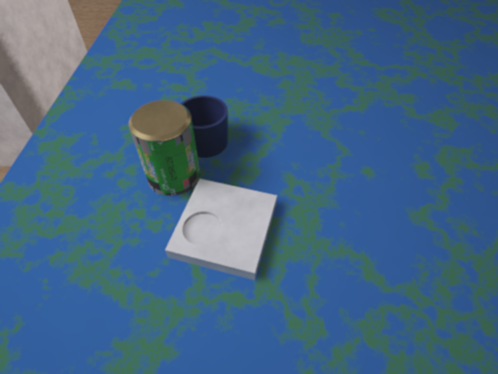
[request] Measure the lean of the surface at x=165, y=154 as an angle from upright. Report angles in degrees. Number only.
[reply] 0
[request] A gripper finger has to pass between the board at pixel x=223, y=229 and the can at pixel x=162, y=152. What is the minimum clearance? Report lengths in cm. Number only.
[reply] 0.6
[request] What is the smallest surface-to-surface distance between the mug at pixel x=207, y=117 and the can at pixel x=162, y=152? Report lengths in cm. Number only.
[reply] 0.9
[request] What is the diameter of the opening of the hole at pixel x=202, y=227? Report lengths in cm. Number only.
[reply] 4.9
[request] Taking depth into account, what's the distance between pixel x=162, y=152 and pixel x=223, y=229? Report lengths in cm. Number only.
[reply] 11.7
